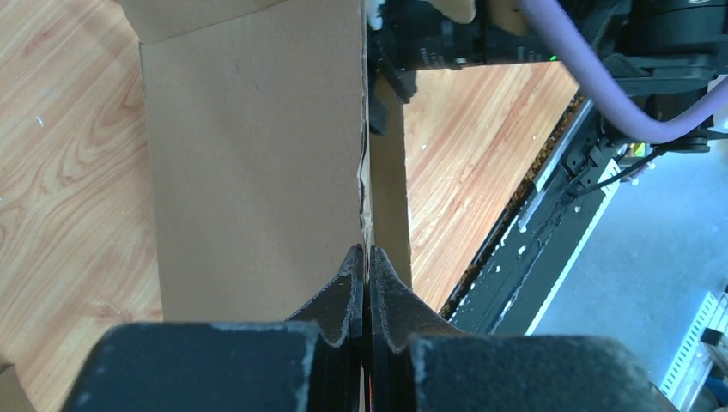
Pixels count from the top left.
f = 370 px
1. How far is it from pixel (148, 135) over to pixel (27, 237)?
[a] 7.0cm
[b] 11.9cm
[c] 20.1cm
[b]
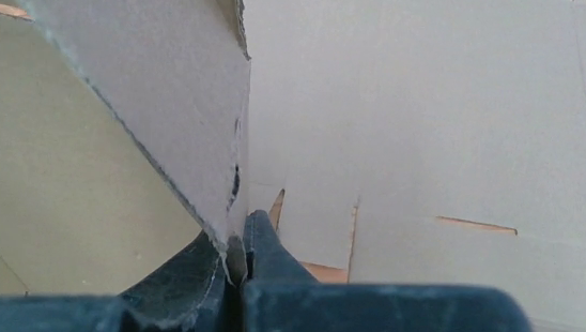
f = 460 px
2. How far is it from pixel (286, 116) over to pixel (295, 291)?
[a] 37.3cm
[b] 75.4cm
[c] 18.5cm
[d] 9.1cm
[a]
